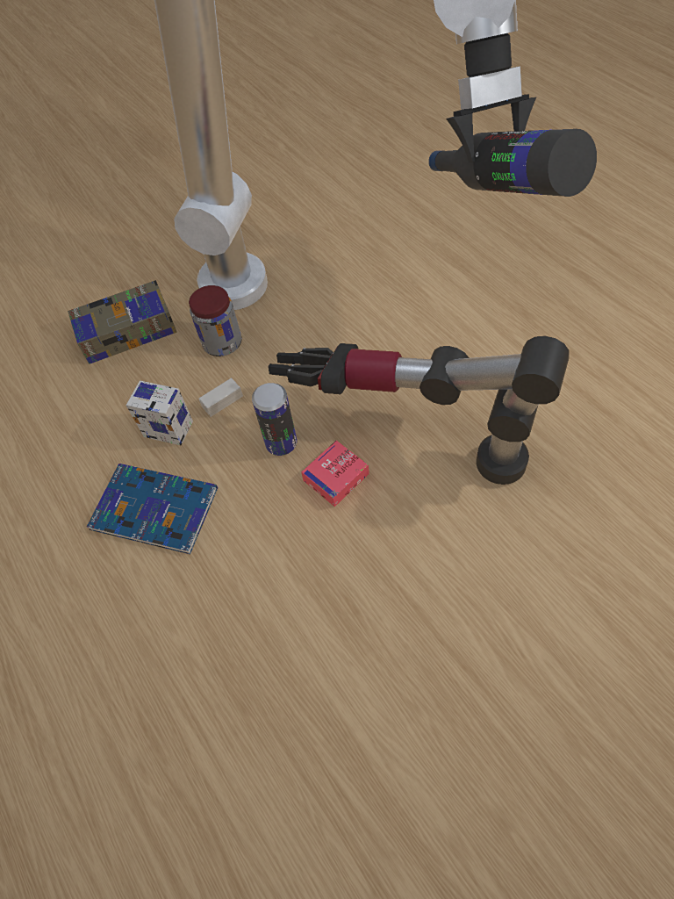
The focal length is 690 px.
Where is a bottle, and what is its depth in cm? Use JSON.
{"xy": [524, 161], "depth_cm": 85.6}
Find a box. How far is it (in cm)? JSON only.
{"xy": [160, 413], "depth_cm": 108.0}
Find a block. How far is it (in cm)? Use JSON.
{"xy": [220, 397], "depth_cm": 117.0}
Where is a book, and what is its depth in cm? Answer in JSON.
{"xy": [154, 507], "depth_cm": 108.1}
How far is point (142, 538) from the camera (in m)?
1.05
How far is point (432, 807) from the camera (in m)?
0.84
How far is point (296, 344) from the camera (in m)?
1.26
